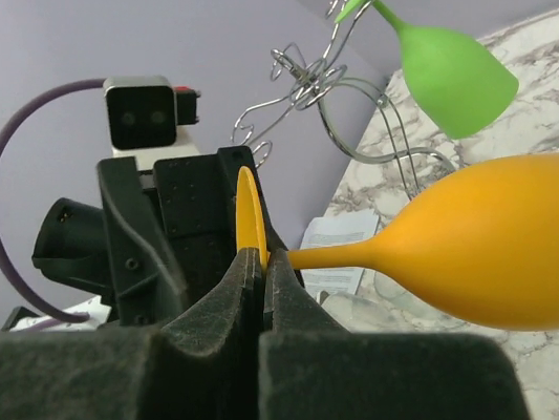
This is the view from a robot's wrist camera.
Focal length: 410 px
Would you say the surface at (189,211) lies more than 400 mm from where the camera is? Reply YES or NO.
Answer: NO
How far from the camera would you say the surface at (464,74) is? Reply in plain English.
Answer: It's about 367 mm away.
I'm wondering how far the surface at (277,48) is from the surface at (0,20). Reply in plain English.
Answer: Straight line: 517 mm.
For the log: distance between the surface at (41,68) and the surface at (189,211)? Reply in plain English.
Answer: Estimated: 650 mm.
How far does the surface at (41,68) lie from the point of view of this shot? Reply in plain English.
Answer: Looks like 711 mm.
